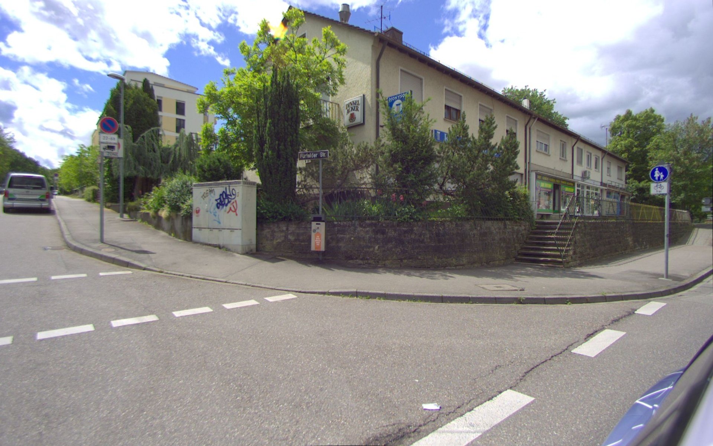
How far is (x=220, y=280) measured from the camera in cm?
706

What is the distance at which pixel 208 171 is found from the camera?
11.1 meters

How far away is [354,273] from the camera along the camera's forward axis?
26.4ft

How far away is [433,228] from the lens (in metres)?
10.1

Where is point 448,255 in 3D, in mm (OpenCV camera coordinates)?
(2633, 975, 10059)

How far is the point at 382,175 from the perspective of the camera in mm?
9626

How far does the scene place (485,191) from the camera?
38.5 ft

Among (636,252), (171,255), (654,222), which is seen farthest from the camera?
(654,222)

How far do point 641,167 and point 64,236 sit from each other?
5394cm

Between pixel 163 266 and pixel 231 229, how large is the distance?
2.19 metres

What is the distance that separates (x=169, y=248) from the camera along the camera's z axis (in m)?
9.37

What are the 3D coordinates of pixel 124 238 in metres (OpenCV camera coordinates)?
(-6.47, 0.53, 10.53)

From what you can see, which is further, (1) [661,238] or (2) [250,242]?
(1) [661,238]

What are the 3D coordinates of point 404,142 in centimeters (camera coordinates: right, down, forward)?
(145, -199, 1009)

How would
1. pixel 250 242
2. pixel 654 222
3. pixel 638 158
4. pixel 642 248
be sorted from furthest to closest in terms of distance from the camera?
pixel 638 158 > pixel 654 222 > pixel 642 248 > pixel 250 242

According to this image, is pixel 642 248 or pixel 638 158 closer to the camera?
pixel 642 248

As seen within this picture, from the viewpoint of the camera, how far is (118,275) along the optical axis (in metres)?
6.92

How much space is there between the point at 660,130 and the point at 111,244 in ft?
183

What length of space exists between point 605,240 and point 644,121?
43.3m

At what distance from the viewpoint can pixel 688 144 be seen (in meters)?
35.0

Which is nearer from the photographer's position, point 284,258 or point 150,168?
point 284,258

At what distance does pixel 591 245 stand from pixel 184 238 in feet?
45.5

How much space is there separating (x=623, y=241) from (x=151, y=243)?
18708 mm
